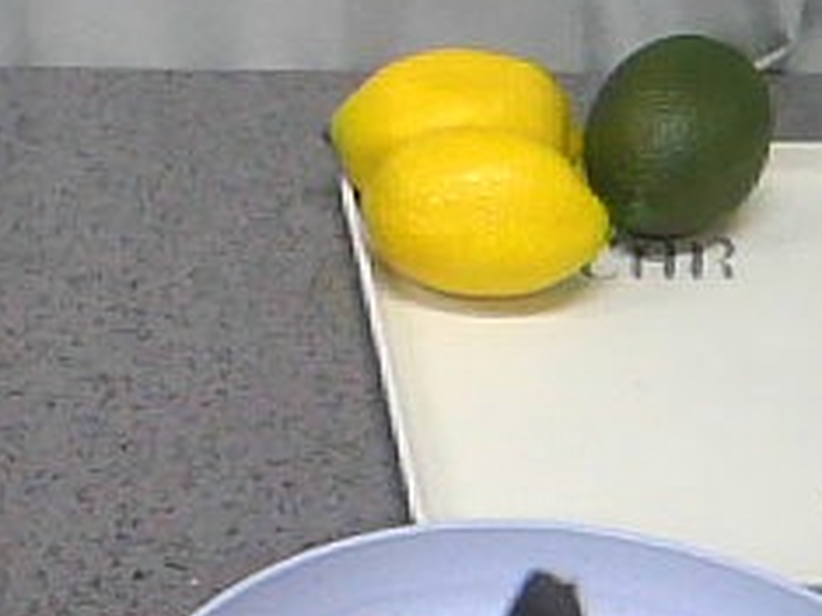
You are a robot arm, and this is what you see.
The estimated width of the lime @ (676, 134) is 65 millimetres.
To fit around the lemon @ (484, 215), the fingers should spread 56 millimetres.
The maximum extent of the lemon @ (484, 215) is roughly 80 millimetres.
